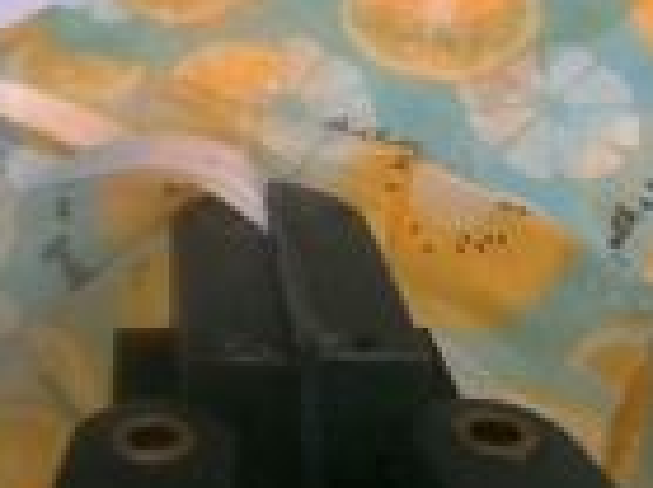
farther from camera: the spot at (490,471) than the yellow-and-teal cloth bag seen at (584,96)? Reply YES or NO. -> NO
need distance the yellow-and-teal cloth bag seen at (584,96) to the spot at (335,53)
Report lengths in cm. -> About 6.1 cm, straight-line.
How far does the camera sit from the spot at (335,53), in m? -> It's 0.266 m away.
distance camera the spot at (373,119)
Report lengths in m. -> It's 0.256 m away.
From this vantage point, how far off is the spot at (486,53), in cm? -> Close to 26.7 cm.
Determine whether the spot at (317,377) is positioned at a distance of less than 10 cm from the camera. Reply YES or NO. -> YES
